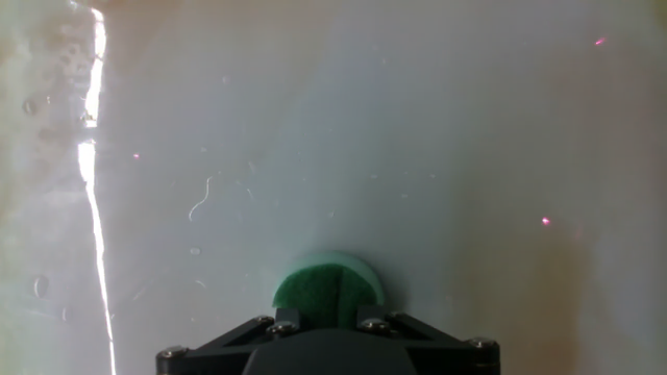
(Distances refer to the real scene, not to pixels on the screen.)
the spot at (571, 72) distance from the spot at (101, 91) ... 26.7 cm
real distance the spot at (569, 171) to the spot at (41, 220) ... 30.1 cm
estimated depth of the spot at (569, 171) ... 26.7 cm
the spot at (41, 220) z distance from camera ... 26.9 cm
